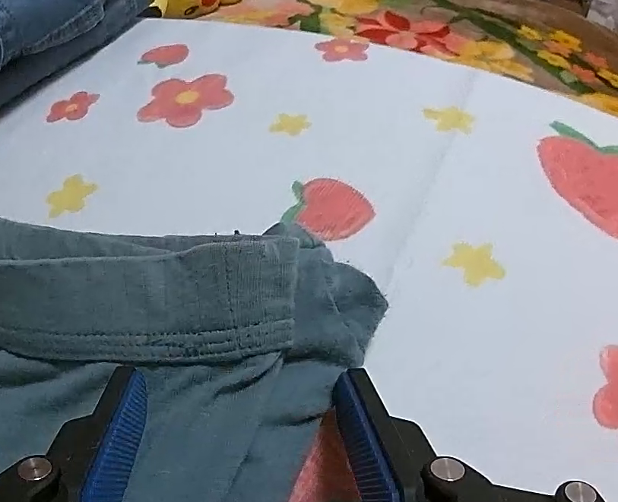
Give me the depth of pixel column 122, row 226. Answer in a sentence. The depth of pixel column 122, row 226 is 208 millimetres.
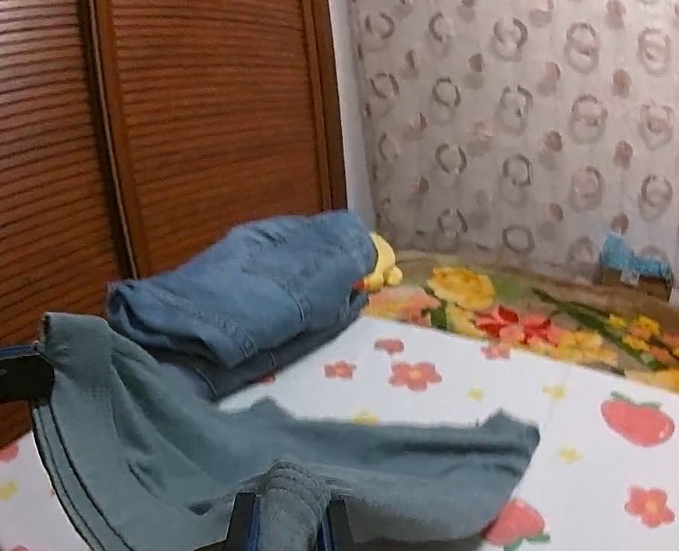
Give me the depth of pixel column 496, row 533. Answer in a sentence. The depth of pixel column 496, row 533 is 258 millimetres.
